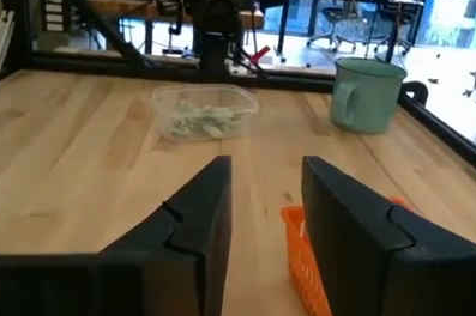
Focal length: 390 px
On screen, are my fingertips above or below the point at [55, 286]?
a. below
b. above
b
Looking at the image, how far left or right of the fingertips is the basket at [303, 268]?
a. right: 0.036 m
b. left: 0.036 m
a
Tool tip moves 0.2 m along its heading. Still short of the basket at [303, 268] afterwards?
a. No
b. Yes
a
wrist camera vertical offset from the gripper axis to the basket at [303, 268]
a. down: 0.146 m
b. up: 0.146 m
a
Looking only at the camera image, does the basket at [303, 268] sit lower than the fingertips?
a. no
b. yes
b
